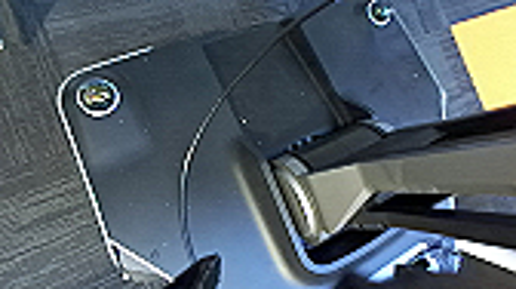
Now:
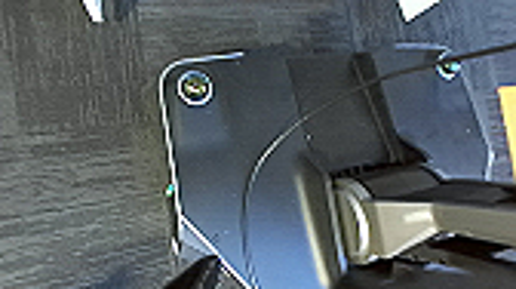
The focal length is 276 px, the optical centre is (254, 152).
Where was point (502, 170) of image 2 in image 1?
[469, 107]
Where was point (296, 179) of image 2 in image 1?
[234, 169]
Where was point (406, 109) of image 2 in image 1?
[345, 67]
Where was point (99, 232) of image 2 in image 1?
[58, 272]
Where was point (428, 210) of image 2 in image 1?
[356, 172]
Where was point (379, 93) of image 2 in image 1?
[314, 58]
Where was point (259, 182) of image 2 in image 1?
[194, 183]
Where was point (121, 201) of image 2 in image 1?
[75, 234]
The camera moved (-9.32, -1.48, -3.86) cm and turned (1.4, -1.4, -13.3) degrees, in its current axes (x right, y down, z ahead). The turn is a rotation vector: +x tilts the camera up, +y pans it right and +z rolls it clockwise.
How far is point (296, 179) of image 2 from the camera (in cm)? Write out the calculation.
Match in image 1: (234, 169)
Lens distortion: small
With the camera's turn undone = (234, 169) rotated by (-1.4, 1.4, 13.3) degrees = (237, 171)
Shift in x = 237 − 296 = -59 px
Pixels from centre = 237 − 254 = -17 px
Depth = (focal length × move right − pixels from centre × move ahead) ÷ shift = (276 × (-9.32) − (-17) × (-3.86)) ÷ (-59) = (-2572.32 − 65.62) ÷ (-59) = -2637.94 ÷ (-59) = 44.7 cm
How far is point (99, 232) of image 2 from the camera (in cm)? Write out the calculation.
Match in image 1: (58, 272)
Lens distortion: small
With the camera's turn undone = (58, 272) rotated by (-1.4, 1.4, 13.3) degrees = (44, 230)
Shift in x = 44 − 99 = -55 px
Pixels from centre = 44 − 254 = -210 px
Depth = (focal length × move right − pixels from centre × move ahead) ÷ shift = (276 × (-9.32) − (-210) × (-3.86)) ÷ (-55) = (-2572.32 − 810.6) ÷ (-55) = -3382.92 ÷ (-55) = 61.5 cm
